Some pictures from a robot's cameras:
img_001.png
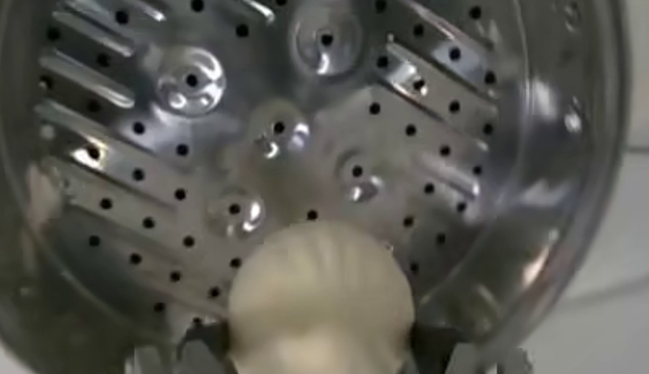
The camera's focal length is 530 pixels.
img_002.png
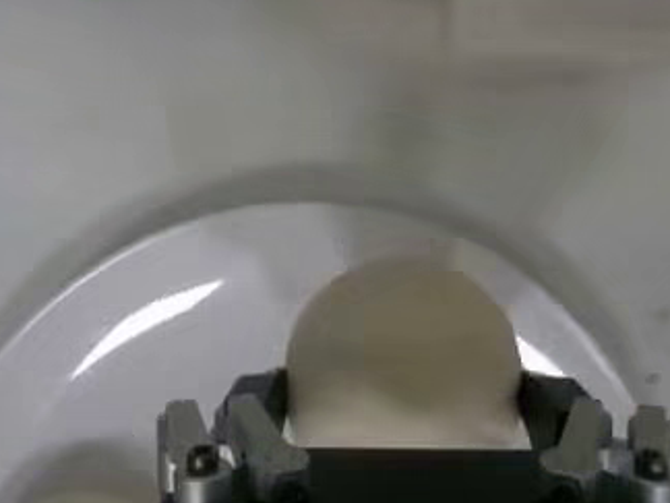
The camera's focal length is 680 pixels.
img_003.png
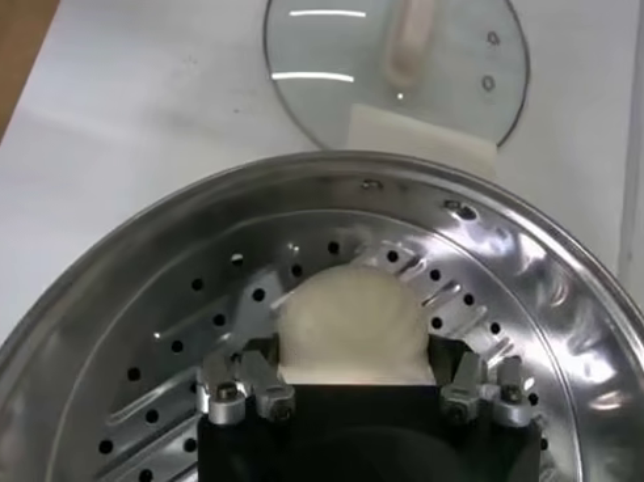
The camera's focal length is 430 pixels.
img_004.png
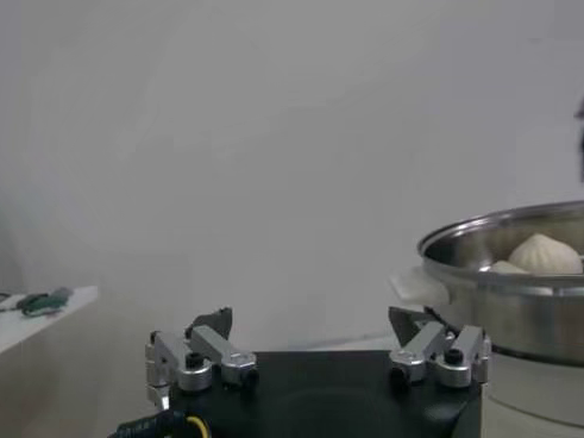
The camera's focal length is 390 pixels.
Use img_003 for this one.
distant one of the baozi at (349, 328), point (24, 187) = point (24, 187)
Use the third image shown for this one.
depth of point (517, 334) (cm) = 24
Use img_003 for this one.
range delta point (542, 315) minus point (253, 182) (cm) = 5
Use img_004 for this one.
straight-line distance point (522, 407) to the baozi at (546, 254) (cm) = 19
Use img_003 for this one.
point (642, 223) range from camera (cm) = 45
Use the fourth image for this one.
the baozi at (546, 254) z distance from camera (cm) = 45
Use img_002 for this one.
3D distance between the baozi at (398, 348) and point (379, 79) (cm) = 15
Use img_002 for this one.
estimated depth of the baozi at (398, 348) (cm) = 22
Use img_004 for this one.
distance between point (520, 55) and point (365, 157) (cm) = 30
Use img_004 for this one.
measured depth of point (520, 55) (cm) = 64
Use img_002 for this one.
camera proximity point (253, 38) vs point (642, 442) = point (642, 442)
